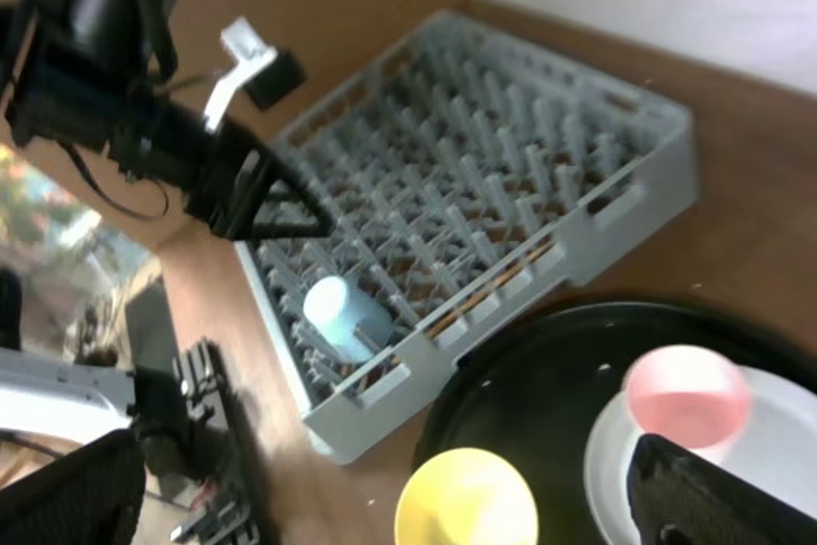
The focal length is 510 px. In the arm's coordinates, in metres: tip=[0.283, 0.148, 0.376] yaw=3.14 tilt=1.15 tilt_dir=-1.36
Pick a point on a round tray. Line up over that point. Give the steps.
Round tray: at (532, 387)
Where the gripper would land: below the image
Offset right in the image ≈ -0.025 m
Offset up in the image ≈ 0.187 m
Image right, in the arm's axes = (cos(yaw), sin(yaw)) = (cos(3.14), sin(3.14)) = (-1.000, 0.002)
Image up, in the arm's axes = (-sin(yaw), cos(yaw)) = (-0.002, -1.000)
Move = offset right × image right + offset up × image up = -0.025 × (-1.000, 0.002) + 0.187 × (-0.002, -1.000) = (0.025, -0.187) m
Goal = tip + move = (0.283, 0.148) + (0.025, -0.187) = (0.308, -0.039) m
Distance to move = √(0.025² + (-0.187)²) = 0.189 m
Lined up to begin with (within 0.02 m)? 0.189 ≥ 0.02, so no
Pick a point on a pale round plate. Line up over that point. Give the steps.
Pale round plate: at (800, 454)
Where the gripper would land: below the image
Offset right in the image ≈ 0.157 m
Offset up in the image ≈ 0.094 m
Image right, in the arm's axes = (cos(yaw), sin(yaw)) = (cos(3.14), sin(3.14)) = (-1.000, 0.002)
Image up, in the arm's axes = (-sin(yaw), cos(yaw)) = (-0.002, -1.000)
Move = offset right × image right + offset up × image up = 0.157 × (-1.000, 0.002) + 0.094 × (-0.002, -1.000) = (-0.157, -0.094) m
Goal = tip + move = (0.283, 0.148) + (-0.157, -0.094) = (0.126, 0.054) m
Distance to move = √((-0.157)² + (-0.094)²) = 0.183 m
Lined up to begin with (within 0.02 m)? 0.183 ≥ 0.02, so no
